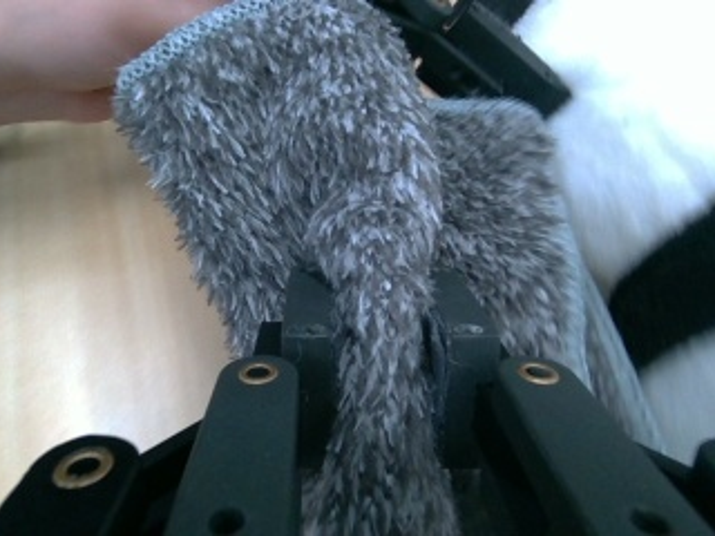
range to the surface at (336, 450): 7.8 cm
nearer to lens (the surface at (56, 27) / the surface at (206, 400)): the surface at (56, 27)
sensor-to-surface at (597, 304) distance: 10.5 cm
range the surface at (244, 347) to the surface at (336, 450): 3.2 cm
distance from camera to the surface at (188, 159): 9.7 cm
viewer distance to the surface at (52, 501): 5.0 cm
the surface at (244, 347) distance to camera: 10.0 cm
